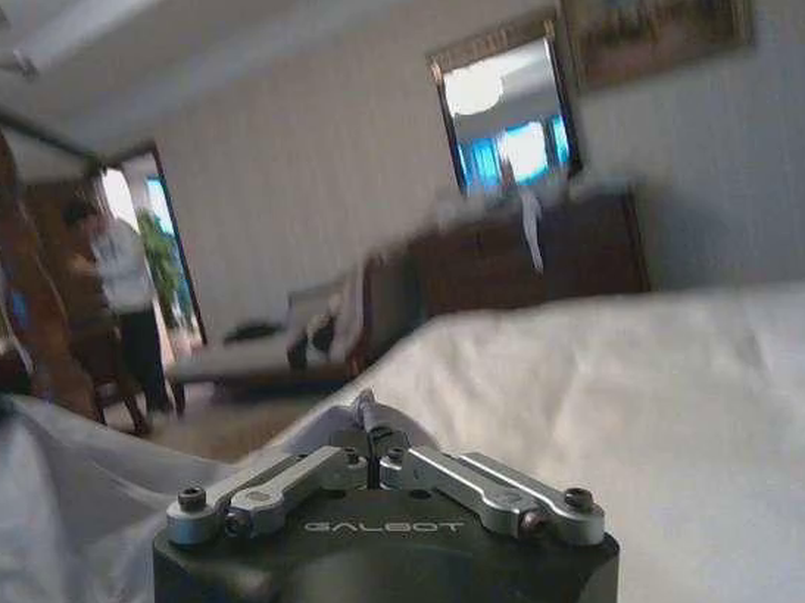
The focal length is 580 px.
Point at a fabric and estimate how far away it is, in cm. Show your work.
Location: (139, 325)
Edges: (135, 311), (151, 410)
Size in pixels = √((151 − 135)² + (410 − 311)²) = 100 px
Actual size ≈ 71.1 cm
Distance from the camera = focal length × actual size ÷ size in pixels = 580 × 71.1 ÷ 100 = 412.4 cm
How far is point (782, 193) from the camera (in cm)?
283.6
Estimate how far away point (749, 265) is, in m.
2.958
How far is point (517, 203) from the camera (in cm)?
299.7
